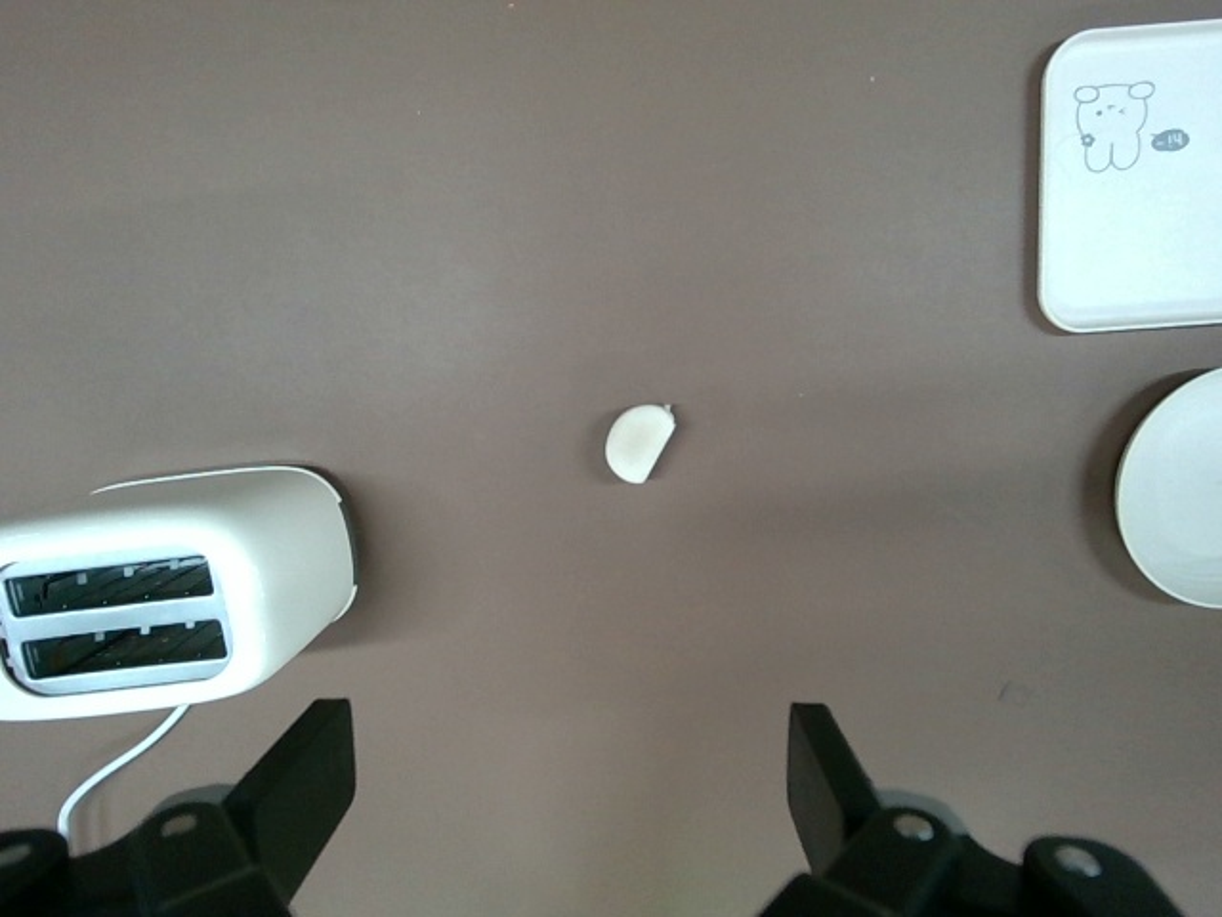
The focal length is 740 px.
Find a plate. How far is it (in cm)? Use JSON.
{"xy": [1169, 482], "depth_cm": 60.4}
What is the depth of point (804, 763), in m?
0.141
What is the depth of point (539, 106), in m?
0.559
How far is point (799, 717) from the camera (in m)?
0.158
